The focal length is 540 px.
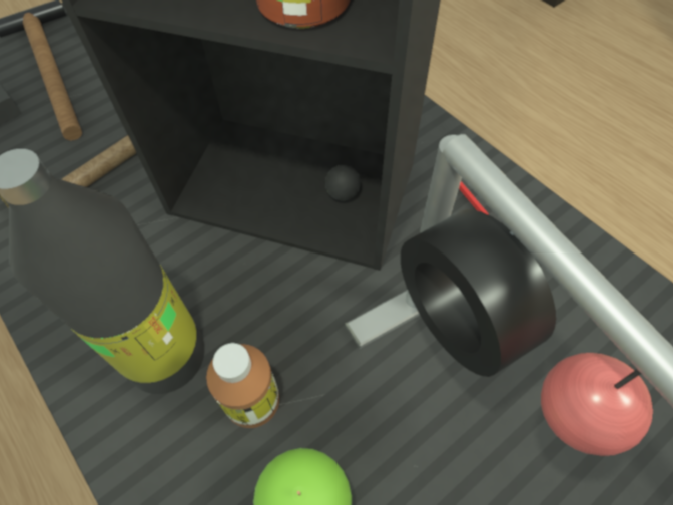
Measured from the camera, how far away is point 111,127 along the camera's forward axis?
0.747 metres

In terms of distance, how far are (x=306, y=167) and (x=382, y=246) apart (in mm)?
177

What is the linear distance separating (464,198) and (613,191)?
1131mm

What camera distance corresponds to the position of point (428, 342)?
0.579 m

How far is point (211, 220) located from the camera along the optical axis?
0.653 metres

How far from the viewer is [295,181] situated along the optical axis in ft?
2.237

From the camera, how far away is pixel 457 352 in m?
0.423

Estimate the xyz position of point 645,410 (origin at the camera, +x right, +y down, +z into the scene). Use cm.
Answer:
(19.3, 9.9, 34.5)

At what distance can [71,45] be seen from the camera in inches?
33.05

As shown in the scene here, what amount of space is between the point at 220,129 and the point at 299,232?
0.204 m

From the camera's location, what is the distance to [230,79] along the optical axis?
2.195ft

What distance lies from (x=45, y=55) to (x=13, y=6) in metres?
1.725

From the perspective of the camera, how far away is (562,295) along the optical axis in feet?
1.988

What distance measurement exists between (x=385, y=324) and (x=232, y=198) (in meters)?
0.250

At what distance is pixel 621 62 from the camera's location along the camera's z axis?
1.876m

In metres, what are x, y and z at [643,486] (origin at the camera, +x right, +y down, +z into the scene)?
(0.281, 0.215, 0.506)

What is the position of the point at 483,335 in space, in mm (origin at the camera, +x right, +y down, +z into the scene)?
(99, 56, 368)
